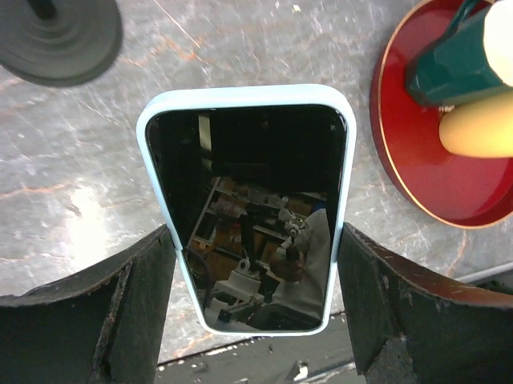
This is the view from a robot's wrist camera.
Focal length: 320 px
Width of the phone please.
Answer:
7.4 cm
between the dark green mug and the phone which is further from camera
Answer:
The dark green mug
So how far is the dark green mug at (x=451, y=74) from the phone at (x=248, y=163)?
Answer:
30.6 cm
